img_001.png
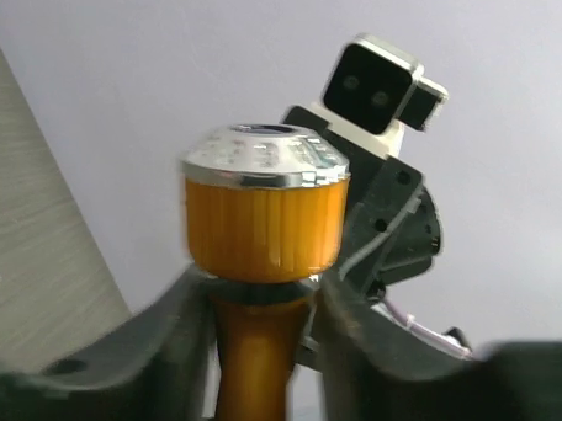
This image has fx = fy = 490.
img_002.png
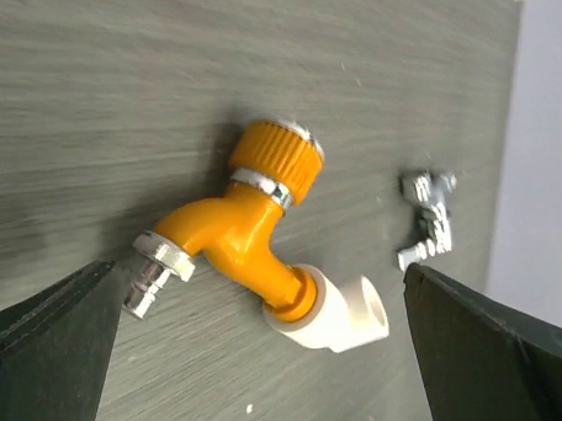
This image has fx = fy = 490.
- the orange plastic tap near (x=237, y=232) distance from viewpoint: 192 millimetres
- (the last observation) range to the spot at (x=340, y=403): 355 millimetres
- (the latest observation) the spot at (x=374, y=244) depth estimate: 358 millimetres
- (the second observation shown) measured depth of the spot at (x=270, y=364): 272 millimetres
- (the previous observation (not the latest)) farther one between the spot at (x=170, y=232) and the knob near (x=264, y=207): the spot at (x=170, y=232)
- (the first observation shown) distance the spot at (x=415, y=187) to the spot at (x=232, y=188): 155 millimetres
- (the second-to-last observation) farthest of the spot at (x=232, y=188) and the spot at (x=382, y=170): the spot at (x=382, y=170)
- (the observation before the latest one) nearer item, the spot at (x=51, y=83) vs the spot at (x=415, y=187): the spot at (x=415, y=187)
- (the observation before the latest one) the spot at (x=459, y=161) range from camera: 763 millimetres
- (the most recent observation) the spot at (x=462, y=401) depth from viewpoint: 106 millimetres
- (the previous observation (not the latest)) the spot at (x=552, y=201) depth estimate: 773 millimetres
